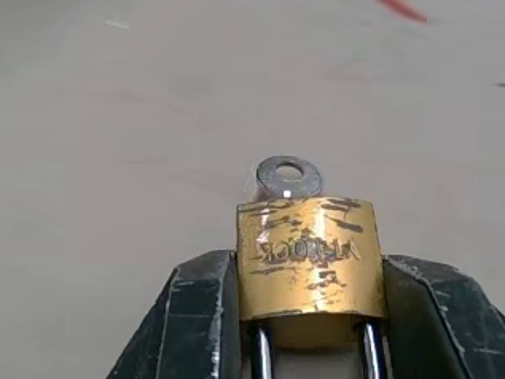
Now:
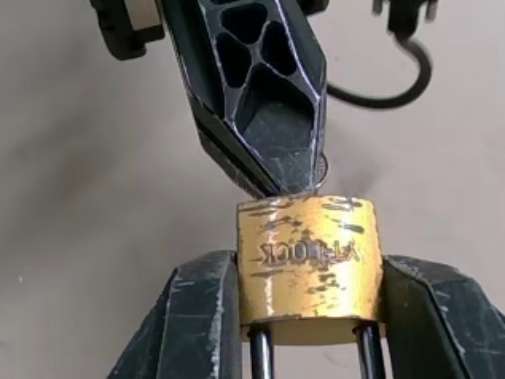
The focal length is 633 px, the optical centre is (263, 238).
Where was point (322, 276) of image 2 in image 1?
moved
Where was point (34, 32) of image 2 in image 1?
out of view
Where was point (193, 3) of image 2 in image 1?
moved
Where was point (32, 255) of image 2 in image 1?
out of view
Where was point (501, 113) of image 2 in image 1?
out of view
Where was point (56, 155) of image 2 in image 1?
out of view
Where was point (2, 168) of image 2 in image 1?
out of view
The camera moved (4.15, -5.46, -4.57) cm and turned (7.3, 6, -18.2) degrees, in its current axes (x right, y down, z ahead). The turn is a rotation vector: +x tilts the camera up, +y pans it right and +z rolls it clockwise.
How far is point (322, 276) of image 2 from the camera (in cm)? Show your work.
In image 1: it moved, so can't triangulate
Depth ≈ 9.9 cm
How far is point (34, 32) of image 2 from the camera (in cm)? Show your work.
In image 1: out of view, so can't triangulate
Depth ≈ 24.8 cm
